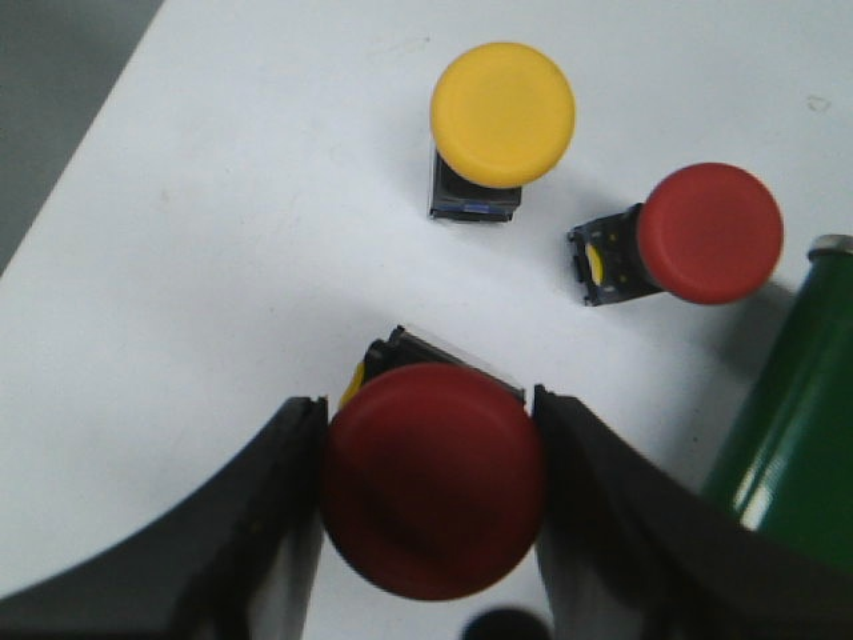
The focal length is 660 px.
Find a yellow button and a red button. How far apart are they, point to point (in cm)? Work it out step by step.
Yellow button: pixel (501, 116), depth ≈ 17.0 cm
Red button: pixel (709, 227), depth ≈ 17.2 cm
Gap in the image plane ≈ 6.1 cm
Depth gap = 17.2 - 17.0 = 0.2 cm
Total distance = √(gap in the image plane² + depth gap²) = √(6.1² + 0.2²) = 6.1 cm
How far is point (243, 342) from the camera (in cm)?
23.8
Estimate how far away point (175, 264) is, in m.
0.237
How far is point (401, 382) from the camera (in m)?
0.112
